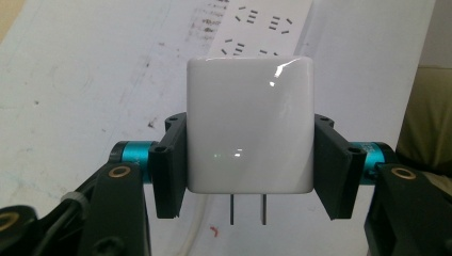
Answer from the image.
the depth move for the white charger block at (249, 93) to reach the white power strip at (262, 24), relative to the camera, is farther
The answer for where the white charger block at (249, 93) is vertically in the image relative to the white power strip is down.
